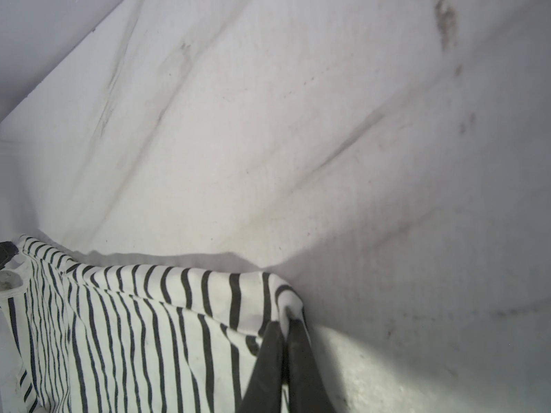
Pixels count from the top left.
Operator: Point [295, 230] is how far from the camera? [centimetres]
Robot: Roughly 10.1 cm.
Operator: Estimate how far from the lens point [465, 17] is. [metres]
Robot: Roughly 0.064 m.
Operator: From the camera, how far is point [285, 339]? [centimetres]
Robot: Roughly 8.8 cm.
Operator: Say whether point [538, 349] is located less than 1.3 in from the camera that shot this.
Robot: No.
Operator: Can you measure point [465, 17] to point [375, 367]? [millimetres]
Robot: Roughly 112 mm.
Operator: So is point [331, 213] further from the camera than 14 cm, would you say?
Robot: No.
